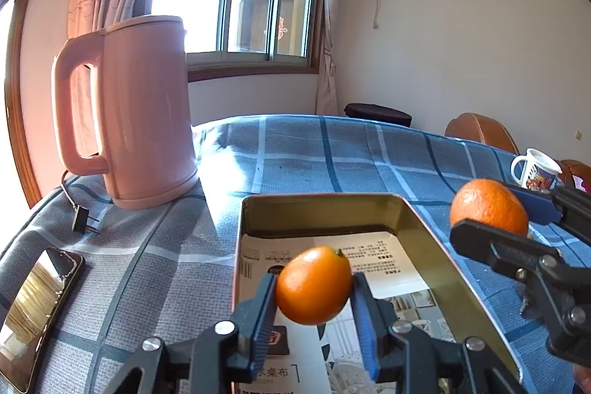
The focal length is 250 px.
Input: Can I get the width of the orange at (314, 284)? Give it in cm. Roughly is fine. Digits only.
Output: 4
